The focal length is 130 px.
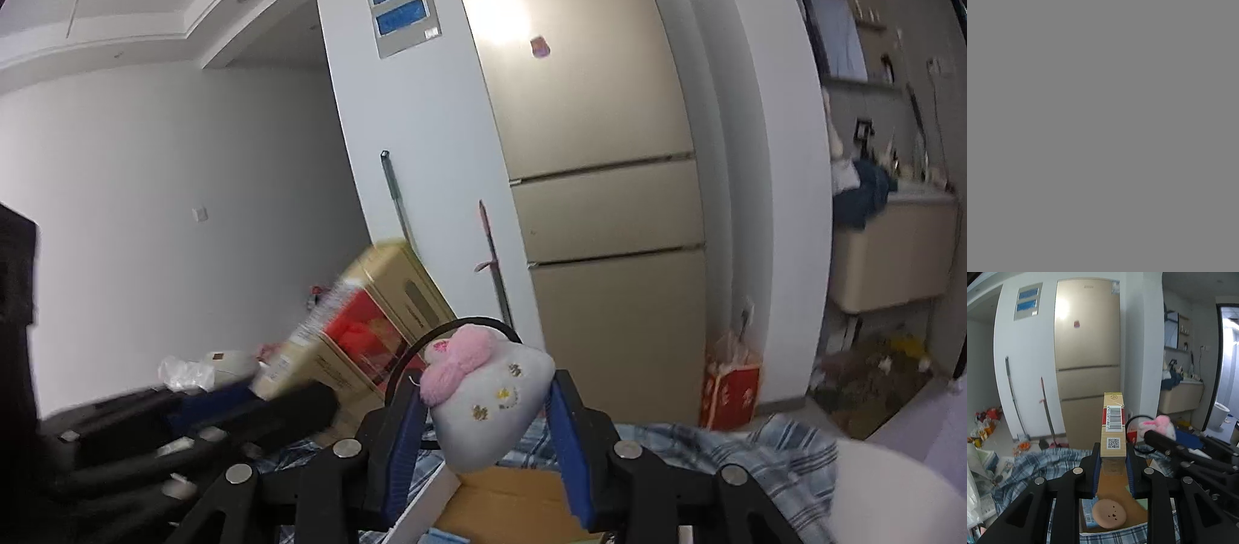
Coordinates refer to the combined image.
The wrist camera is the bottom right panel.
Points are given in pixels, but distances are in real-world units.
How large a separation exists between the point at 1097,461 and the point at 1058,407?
1578 mm

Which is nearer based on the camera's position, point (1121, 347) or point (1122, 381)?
point (1121, 347)

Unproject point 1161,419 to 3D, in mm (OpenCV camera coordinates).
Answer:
(68, 13, 138)

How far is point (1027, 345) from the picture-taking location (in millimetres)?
1180

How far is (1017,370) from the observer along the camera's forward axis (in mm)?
1255

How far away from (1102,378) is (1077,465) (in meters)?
0.783

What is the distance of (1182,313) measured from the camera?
50.99 inches

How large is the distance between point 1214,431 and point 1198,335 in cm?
167.5

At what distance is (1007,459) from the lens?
0.377m

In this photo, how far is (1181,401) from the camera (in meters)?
1.380

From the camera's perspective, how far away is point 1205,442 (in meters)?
0.117

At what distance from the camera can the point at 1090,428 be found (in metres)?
1.183

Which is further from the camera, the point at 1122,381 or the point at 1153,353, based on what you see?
the point at 1122,381

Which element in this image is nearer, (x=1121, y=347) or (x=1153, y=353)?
(x=1153, y=353)

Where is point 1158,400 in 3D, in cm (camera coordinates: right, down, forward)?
(60.9, -8.4, 132.9)

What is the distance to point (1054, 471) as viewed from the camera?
350 millimetres

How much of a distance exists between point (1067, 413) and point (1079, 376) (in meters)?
0.329

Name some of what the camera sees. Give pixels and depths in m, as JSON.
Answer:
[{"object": "gold fridge", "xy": [1088, 355], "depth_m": 0.930}, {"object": "box", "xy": [1111, 483], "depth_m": 0.320}, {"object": "plush toy", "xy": [1157, 427], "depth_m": 0.135}]
